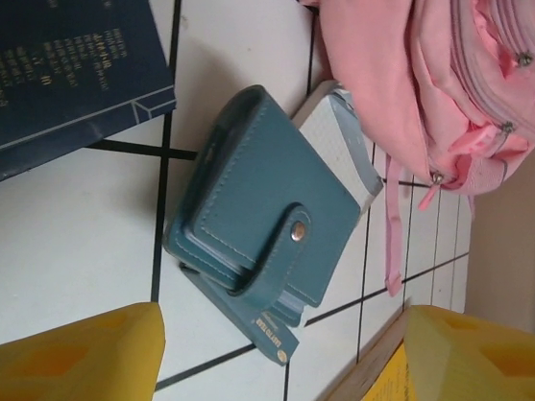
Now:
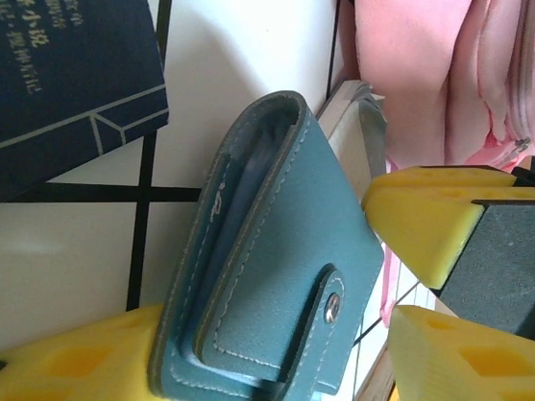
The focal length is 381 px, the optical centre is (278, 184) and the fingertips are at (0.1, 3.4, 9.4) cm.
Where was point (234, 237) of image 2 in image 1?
[216, 170]
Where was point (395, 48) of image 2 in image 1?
[354, 53]
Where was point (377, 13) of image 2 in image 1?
[336, 29]
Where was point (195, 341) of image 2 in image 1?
[190, 224]
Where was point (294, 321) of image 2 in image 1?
[266, 234]
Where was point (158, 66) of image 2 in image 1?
[169, 75]
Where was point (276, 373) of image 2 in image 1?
[251, 264]
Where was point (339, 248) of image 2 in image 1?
[306, 193]
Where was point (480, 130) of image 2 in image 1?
[448, 116]
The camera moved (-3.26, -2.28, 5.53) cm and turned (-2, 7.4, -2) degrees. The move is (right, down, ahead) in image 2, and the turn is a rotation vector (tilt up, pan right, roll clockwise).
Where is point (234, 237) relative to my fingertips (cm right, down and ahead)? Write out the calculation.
Match in image 1: (216, 170)
Lens distortion: small
With the camera's turn undone = (216, 170) rotated by (2, -7.4, 2) degrees = (165, 153)
Shift in y = 153 - 237 = -84 px
Pixels from centre = 153 - 184 = -31 px
Depth = (focal length * move down - pixels from centre * move ahead) / shift = (381 * (-2.28) - (-31) * 5.53) / (-84) = (-868.68 - (-171.43)) / (-84) = -697.25 / (-84) = 8.3 cm
Right of the camera = (x - centre x) * depth / focal length = (234 - 278) * 8.3 / 381 = -1.0 cm
Down from the camera = (y - centre y) * depth / focal length = (237 - 184) * 8.3 / 381 = 1.2 cm
From the fingertips = (right, down, depth) - fingertips = (-1.0, 1.2, 8.3) - (0.1, 3.4, 9.4) = (-1.1, -2.2, -1.1) cm
Would closing now pinch that exact spot? no
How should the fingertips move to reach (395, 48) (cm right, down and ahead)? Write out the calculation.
Match in image 1: (354, 53)
Lens distortion: small
With the camera's turn undone = (354, 53) rotated by (2, -7.4, 2) degrees = (309, 42)
Shift in x = 309 - 395 = -86 px
Pixels from centre = 309 - 278 = 31 px
Depth = (focal length * move right - pixels from centre * move ahead) / shift = (381 * (-3.26) - 31 * 5.53) / (-86) = (-1242.06 - 171.43) / (-86) = -1413.49 / (-86) = 16.4 cm
Right of the camera = (x - centre x) * depth / focal length = (395 - 278) * 16.4 / 381 = 5.0 cm
Down from the camera = (y - centre y) * depth / focal length = (48 - 184) * 16.4 / 381 = -5.9 cm
From the fingertips = (right, down, depth) - fingertips = (5.0, -5.9, 16.4) - (0.1, 3.4, 9.4) = (4.9, -9.3, 7.0) cm
Would closing now pinch that exact spot? no
